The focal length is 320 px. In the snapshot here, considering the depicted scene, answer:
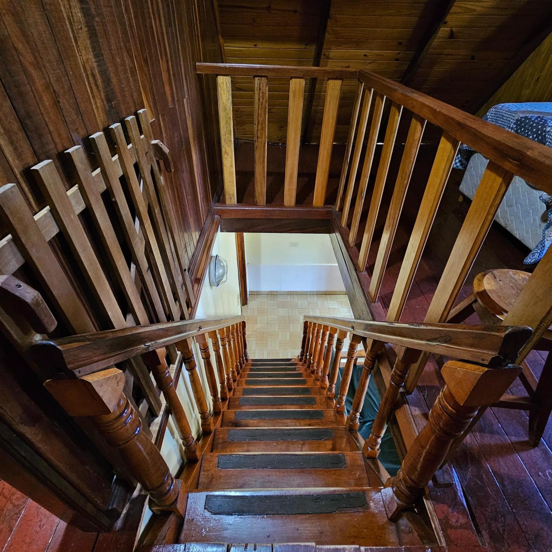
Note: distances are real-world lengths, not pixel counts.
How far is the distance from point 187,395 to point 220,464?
0.68 metres

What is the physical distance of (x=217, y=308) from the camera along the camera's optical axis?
3.12m

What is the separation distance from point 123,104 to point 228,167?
4.53 ft

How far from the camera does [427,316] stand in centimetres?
123

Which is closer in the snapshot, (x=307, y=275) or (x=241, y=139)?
(x=241, y=139)

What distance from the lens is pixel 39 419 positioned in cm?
65

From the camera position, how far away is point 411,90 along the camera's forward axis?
4.52ft

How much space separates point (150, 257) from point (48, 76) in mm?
665

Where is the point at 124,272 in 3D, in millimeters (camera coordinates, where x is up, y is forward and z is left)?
(13, 1009, 478)

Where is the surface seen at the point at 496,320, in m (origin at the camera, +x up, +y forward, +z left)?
(-0.15, 1.04, -0.72)

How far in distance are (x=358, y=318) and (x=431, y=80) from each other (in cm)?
282

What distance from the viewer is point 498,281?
3.65 feet

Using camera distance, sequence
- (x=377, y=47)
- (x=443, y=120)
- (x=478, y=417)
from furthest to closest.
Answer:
(x=377, y=47) → (x=443, y=120) → (x=478, y=417)

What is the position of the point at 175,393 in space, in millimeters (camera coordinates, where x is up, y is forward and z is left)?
(-419, 1140, 357)

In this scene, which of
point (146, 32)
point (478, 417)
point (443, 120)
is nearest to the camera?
point (478, 417)

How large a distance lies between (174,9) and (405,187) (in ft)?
4.58

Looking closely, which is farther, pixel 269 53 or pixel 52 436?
pixel 269 53

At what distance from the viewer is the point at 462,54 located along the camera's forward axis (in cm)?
294

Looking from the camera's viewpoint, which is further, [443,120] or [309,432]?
[309,432]

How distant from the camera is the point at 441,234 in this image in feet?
7.94

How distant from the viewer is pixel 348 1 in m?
2.47

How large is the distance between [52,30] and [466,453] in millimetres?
1775

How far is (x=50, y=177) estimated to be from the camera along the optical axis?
68cm
